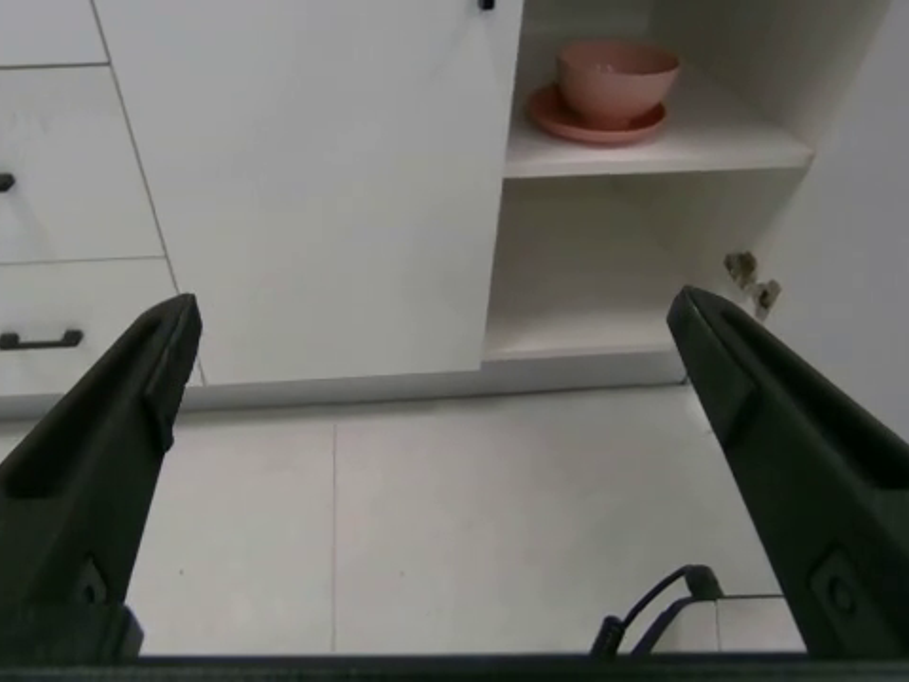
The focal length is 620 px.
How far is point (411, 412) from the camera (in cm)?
95.5
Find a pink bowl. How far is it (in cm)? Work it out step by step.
Position in the image: (635, 88)
Edges: (559, 84), (673, 84)
Apparent size = 673 − 559 = 114 px
True size ≈ 13.0 cm
Distance = focal length × true size ÷ apparent size = 620 × 13.0 ÷ 114 = 70.7 cm
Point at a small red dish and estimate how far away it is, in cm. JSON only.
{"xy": [552, 114], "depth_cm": 76.7}
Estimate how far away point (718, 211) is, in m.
0.905
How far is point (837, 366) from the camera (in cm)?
73.8
